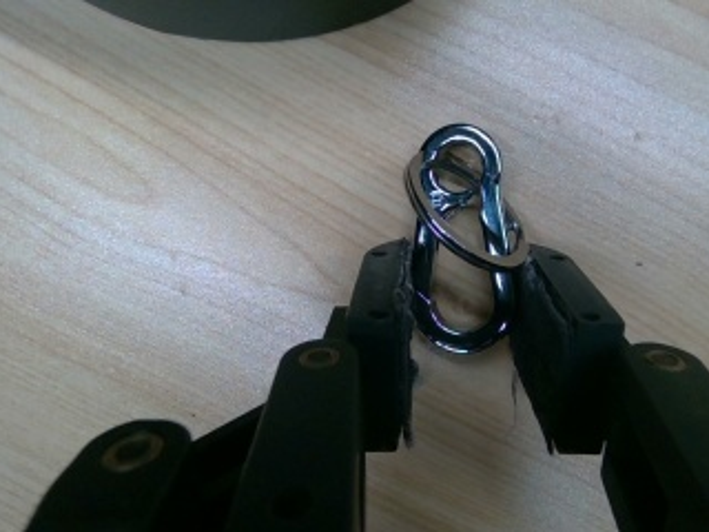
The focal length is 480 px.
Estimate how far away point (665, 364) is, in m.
0.068
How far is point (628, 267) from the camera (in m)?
0.112
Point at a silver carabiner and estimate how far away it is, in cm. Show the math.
Location: (439, 202)
Edge pixels: (462, 124), (474, 350)
Size in pixels = √((474 - 462)² + (350 - 124)²) = 226 px
Physical size ≈ 4.6 cm
Distance from the camera = focal length · physical size / size in pixels = 480 · 4.6 / 226 = 9.8 cm
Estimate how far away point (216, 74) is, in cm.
10.6
